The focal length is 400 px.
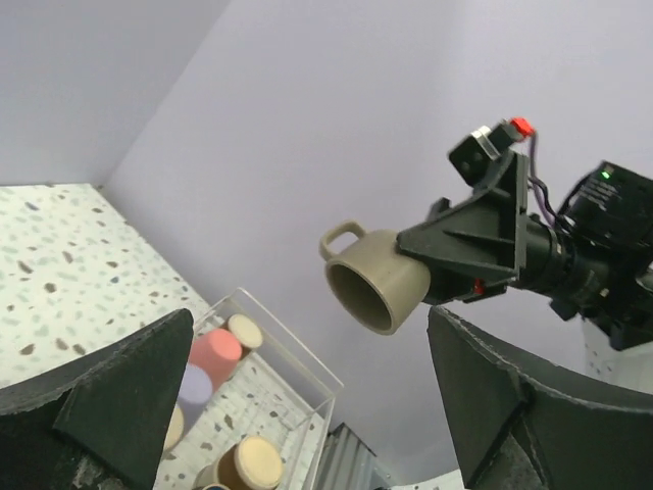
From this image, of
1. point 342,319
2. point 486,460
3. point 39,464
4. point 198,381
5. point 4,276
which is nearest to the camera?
point 39,464

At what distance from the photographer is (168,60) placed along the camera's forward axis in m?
0.741

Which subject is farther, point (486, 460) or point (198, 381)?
point (198, 381)

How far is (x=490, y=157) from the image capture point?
1.129 ft

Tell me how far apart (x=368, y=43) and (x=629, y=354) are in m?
0.602

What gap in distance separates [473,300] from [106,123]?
73.5 cm

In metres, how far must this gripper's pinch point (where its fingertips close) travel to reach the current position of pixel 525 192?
0.203

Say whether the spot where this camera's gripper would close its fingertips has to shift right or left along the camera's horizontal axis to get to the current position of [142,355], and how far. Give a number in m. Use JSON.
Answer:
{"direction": "left", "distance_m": 0.043}

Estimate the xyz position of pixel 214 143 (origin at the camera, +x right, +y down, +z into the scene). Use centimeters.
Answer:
(-24.0, -21.2, 80.3)

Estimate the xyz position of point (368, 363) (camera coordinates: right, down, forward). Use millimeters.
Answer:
(73, 236, 810)

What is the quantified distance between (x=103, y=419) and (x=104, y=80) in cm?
73.3

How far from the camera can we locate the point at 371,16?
0.684 metres

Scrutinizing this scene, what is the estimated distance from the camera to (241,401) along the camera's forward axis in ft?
2.261

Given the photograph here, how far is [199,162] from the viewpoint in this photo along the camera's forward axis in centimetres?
81.8

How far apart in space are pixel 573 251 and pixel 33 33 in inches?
26.80

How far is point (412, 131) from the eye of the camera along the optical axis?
2.309 feet

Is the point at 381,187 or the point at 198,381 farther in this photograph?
the point at 381,187

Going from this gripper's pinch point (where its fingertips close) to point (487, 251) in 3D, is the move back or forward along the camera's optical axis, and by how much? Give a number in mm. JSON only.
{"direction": "forward", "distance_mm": 121}

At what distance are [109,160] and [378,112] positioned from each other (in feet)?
1.847

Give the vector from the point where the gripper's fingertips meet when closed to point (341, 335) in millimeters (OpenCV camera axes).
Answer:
(25, 153, 664)

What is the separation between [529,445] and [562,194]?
694 millimetres

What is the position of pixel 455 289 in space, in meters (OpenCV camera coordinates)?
(0.097, 0.033, 0.314)

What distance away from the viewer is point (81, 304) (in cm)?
59.9

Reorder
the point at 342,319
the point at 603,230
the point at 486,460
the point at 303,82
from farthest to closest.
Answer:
the point at 342,319 → the point at 303,82 → the point at 603,230 → the point at 486,460

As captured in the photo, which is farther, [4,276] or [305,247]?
[305,247]

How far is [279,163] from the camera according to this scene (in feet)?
2.557

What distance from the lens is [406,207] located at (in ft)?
2.405
